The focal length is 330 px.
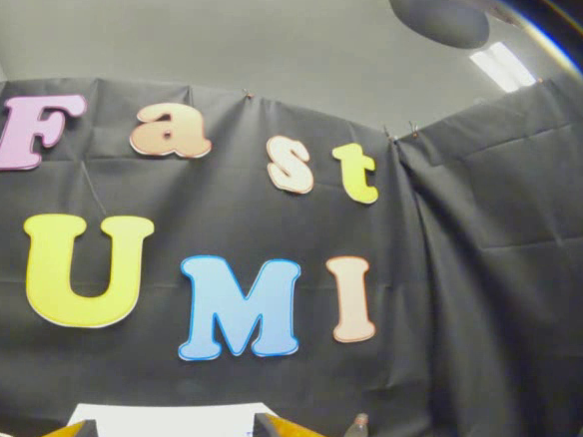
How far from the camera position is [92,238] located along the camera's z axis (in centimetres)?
71.5

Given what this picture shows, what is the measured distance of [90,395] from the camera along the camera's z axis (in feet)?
1.766

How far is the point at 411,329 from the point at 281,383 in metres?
0.561

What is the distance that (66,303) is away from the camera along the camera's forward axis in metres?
0.598

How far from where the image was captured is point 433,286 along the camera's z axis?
1154 mm

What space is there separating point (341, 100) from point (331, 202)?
1.811 m

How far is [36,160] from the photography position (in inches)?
28.24

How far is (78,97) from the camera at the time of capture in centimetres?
87.1

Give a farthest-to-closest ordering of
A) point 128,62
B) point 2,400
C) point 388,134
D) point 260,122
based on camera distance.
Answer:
point 128,62, point 388,134, point 260,122, point 2,400

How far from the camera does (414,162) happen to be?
1437 mm

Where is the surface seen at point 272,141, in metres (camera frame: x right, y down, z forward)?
(-0.053, -0.320, 1.150)

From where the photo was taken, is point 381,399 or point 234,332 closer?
point 234,332

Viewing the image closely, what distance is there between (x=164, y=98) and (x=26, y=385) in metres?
1.136

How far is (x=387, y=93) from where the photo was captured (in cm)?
260.6

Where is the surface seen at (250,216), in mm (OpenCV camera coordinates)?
(-126, -8, 981)

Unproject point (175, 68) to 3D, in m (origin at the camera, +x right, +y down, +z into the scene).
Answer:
(-0.779, -1.428, 2.228)

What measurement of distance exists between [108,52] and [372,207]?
2273 mm

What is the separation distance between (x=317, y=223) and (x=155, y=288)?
59.6 cm

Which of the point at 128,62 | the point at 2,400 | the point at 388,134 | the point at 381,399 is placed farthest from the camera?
the point at 128,62

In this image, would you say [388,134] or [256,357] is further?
[388,134]

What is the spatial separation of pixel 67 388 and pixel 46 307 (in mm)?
243

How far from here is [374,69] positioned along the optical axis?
2428mm

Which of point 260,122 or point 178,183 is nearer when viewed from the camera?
point 178,183
